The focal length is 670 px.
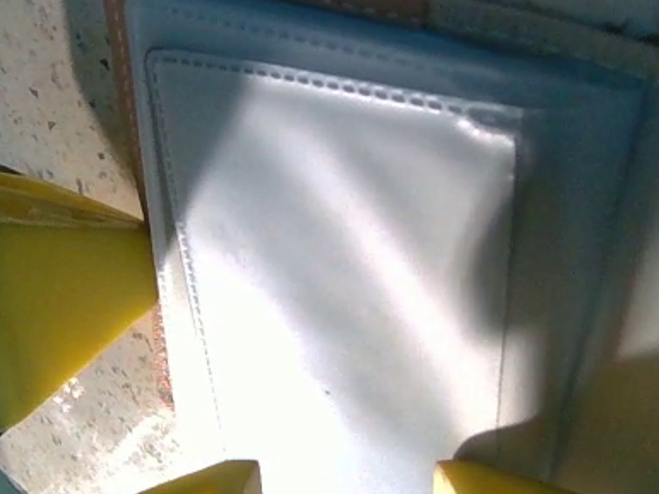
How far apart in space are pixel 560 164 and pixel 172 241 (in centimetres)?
6.8

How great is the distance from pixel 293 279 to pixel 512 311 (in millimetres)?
32

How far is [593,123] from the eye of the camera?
0.206ft

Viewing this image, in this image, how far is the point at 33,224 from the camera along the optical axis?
10.5 cm

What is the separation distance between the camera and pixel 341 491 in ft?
0.371

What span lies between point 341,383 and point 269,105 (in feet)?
0.140

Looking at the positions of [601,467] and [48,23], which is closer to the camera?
[601,467]

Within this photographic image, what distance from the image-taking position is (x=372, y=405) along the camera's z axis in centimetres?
9.8

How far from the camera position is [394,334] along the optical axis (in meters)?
0.088

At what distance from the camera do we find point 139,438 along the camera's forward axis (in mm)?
188

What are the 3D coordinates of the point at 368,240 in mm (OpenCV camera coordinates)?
(5, -1, 82)

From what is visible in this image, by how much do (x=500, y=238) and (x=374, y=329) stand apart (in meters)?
0.025

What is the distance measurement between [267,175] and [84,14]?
0.191 feet

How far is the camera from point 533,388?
3.21 inches

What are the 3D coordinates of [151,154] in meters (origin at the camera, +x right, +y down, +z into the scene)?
(-0.027, -0.014, 0.102)

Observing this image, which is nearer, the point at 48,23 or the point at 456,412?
the point at 456,412

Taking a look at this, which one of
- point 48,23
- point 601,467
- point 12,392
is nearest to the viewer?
point 601,467

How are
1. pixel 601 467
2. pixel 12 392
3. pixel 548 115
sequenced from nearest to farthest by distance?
pixel 548 115, pixel 601 467, pixel 12 392

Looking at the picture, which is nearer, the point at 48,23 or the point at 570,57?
the point at 570,57

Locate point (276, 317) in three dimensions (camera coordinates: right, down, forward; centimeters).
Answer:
(-0.8, 1.1, 10.1)

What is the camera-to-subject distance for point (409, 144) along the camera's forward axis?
0.072 m

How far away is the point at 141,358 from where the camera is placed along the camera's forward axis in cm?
16.5

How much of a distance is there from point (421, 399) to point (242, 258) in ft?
0.108
